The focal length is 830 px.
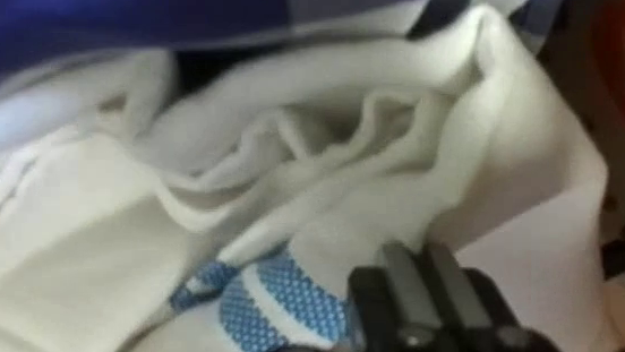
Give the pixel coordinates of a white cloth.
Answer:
[531, 195]

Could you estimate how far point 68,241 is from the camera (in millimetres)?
195

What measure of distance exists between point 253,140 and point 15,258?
6.8cm

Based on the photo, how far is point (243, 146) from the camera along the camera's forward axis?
170 mm

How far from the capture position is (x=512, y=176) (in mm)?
168

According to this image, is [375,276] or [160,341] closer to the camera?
[375,276]

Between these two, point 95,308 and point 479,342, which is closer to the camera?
point 479,342

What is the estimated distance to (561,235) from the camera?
0.596 ft

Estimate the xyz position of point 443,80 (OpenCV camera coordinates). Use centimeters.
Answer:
(2.4, -1.8, 15.8)

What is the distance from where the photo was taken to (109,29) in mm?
114

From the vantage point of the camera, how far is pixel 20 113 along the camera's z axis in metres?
0.162

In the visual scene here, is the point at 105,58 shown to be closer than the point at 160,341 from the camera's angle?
Yes

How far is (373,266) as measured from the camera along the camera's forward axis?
6.52 inches

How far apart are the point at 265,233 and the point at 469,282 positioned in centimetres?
4.4

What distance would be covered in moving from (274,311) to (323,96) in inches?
1.89

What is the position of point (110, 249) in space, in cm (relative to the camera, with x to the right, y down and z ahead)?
(-4.8, 1.8, 19.4)

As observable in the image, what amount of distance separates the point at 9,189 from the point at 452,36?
103mm

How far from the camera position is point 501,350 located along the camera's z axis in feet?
0.417
